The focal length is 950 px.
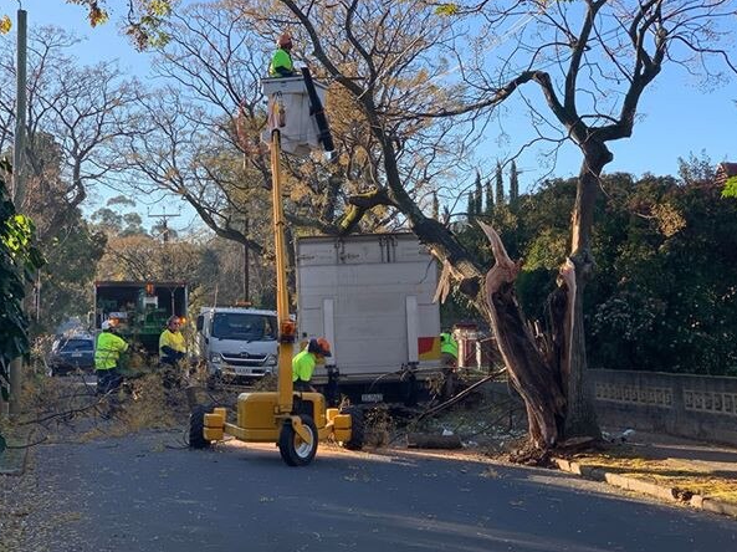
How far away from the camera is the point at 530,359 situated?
47.4ft

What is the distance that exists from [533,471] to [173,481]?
5.00 metres

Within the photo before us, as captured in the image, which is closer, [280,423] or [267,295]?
[280,423]

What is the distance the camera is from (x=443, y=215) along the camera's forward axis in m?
19.0

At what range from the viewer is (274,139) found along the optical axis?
12685 mm

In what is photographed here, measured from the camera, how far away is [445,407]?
646 inches

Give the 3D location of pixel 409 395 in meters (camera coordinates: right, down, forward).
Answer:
(0.77, 2.25, 17.86)

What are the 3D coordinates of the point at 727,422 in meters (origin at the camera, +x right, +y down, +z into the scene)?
(5.57, 2.27, 14.83)

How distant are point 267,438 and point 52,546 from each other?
523cm

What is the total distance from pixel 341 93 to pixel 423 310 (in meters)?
4.89

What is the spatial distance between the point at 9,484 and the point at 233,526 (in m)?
4.22

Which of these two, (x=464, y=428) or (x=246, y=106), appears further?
(x=246, y=106)

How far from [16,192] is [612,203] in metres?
11.5

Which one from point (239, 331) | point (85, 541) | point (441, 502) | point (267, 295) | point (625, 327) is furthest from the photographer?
point (267, 295)

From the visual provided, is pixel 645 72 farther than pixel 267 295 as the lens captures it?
No

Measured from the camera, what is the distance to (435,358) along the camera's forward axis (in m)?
17.9

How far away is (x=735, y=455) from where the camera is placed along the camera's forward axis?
1386cm

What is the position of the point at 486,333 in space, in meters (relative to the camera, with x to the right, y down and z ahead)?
(2.99, 1.46, 24.13)

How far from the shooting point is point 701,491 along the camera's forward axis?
11.1 metres

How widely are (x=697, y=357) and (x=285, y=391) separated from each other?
30.8 ft

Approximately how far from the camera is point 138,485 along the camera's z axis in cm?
1152

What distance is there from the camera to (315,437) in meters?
13.3

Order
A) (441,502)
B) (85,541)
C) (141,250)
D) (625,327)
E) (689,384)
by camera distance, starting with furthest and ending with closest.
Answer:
(141,250), (625,327), (689,384), (441,502), (85,541)
